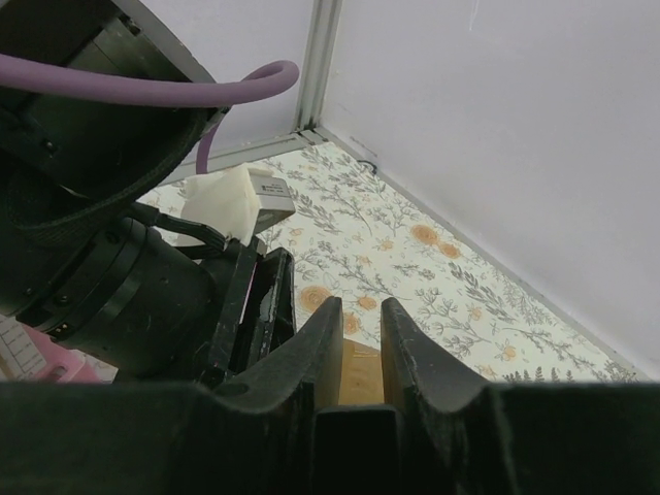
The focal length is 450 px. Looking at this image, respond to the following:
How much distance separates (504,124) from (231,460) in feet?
1.886

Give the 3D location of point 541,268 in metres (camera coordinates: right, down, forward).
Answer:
(0.281, 0.028, 0.569)

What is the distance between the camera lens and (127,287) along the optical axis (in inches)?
6.96

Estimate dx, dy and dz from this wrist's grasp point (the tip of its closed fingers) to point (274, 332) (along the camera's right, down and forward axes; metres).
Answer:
(-0.036, 0.020, 0.061)

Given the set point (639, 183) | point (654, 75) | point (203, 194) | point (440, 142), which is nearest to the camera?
point (203, 194)

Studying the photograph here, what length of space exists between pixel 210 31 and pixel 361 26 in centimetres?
21.5

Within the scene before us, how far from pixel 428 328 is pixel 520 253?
0.200 m

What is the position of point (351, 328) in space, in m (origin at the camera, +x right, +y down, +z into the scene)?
(0.023, 0.084, 0.460)

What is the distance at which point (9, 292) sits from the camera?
0.527 feet

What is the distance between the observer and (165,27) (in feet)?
0.501

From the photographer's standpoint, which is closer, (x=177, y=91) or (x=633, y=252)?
(x=177, y=91)

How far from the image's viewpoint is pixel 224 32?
0.606 meters

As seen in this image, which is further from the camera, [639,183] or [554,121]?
[554,121]

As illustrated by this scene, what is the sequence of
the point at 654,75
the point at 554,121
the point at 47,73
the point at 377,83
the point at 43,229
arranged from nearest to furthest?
1. the point at 47,73
2. the point at 43,229
3. the point at 654,75
4. the point at 554,121
5. the point at 377,83

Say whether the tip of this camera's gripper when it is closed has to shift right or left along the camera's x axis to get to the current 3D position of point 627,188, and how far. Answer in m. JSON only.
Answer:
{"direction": "right", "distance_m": 0.313}

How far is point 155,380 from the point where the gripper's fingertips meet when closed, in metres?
0.102

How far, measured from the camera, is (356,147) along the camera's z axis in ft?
2.469

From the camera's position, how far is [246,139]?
0.742 meters

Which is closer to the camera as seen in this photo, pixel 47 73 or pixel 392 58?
pixel 47 73

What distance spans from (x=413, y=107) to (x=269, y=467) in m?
0.638

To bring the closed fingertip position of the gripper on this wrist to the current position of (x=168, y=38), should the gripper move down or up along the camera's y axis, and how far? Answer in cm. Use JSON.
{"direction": "up", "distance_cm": 8.8}

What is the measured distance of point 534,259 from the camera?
571 mm

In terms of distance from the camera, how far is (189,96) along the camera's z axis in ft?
0.453

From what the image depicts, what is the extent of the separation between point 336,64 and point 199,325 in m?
0.619

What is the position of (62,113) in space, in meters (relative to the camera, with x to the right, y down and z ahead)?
(-0.079, -0.040, 0.138)

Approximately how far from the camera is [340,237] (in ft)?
1.847

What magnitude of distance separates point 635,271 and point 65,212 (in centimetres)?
54.7
